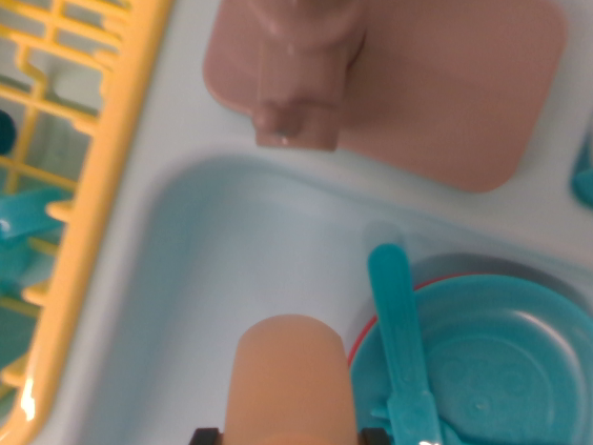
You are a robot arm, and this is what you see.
[INFO] greater camera distance (the point at x=436, y=124, the point at x=373, y=358): The point at x=373, y=358.
[INFO] the point at x=95, y=29 camera distance: 0.221 m.
[INFO] lens-to-point at x=456, y=329 distance: 0.236 m.
[INFO] camera-to-point at x=538, y=331 distance: 0.233 m.
[INFO] sensor-to-point at x=442, y=88 distance: 0.162 m.
[INFO] distance from the point at x=538, y=331 to the point at x=436, y=124: 0.108 m.
